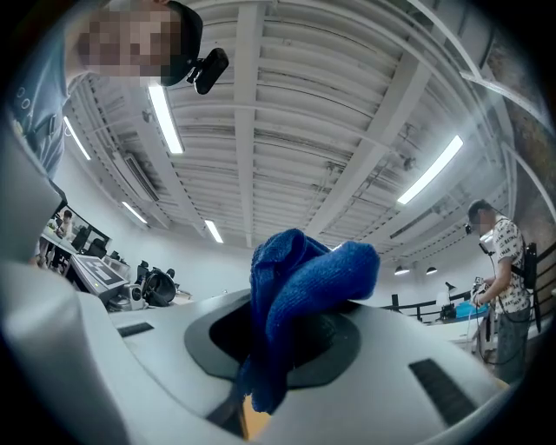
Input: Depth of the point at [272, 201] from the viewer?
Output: 2.54 meters.
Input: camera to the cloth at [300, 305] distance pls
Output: 0.07 meters.
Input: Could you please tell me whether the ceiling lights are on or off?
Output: The ceiling lights are on.
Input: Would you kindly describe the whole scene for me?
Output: This is a wide fisheye view of a bright indoor workspace with a white beamed ceiling and long strip lights. A bunched blue fabric item is in the centre, close to the camera, in front of a pale surface with a dark opening. One person leans in at the upper left with the face blurred, and another stands on the right in a patterned shirt, with equipment visible in the background.
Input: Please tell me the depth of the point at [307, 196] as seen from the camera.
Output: 2.33 meters.
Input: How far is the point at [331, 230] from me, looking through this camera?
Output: 3.13 meters.
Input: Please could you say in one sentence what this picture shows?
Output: The picture shows a blue fabric item close to a fisheye camera in a bright workshop-like room, with people nearby.
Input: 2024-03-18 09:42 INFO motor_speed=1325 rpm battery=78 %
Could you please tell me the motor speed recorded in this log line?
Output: The recorded motor speed is 1325 rpm.
